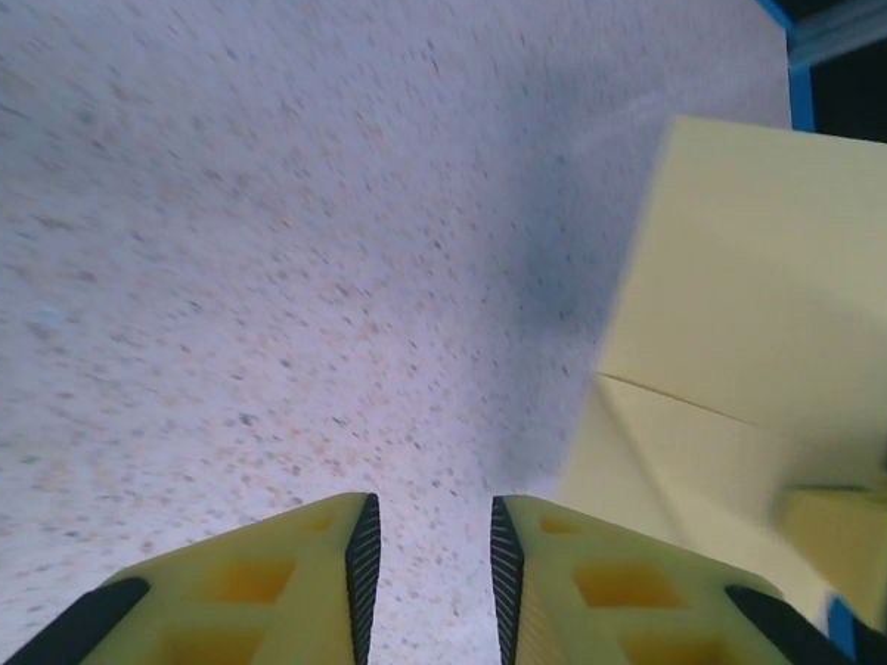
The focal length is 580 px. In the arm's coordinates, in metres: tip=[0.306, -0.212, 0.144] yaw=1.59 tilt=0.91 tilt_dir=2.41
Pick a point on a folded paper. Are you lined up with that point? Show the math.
Folded paper: at (738, 357)
Where the gripper would land if it went straight down: (174, 451)
Error right in the picture: about 0.151 m
Error up in the picture: about 0.033 m
Picture right, in the arm's axes = (cos(yaw), sin(yaw)) = (cos(1.59), sin(1.59)) = (-0.019, 1.000)
Picture up, in the arm's axes = (-sin(yaw), cos(yaw)) = (-1.000, -0.019)
Move = error right * picture right + error up * picture up = 0.151 * (-0.019, 1.000) + 0.033 * (-1.000, -0.019) = (-0.036, 0.150) m
Target = tip + move = (0.306, -0.212) + (-0.036, 0.150) = (0.270, -0.062) m
Length of the move = sqrt((-0.036)^2 + 0.150^2) = 0.154 m
Lined up (within 0.02 m)? 0.154 >= 0.02, so no
